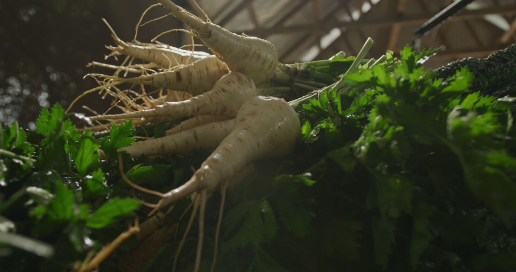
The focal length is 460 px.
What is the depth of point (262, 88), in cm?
61.1
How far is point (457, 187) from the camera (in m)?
0.40
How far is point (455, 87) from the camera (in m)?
0.39
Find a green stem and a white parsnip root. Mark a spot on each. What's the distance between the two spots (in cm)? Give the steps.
Green stem: pixel (342, 79), depth ≈ 55.4 cm
White parsnip root: pixel (202, 102), depth ≈ 53.8 cm
Difference across the image ≈ 17.0 cm
Depth difference = 55.4 − 53.8 = 1.6 cm
Straight-line distance = √(difference across the image² + depth difference²) = √(17.0² + 1.6²) = 17.1 cm
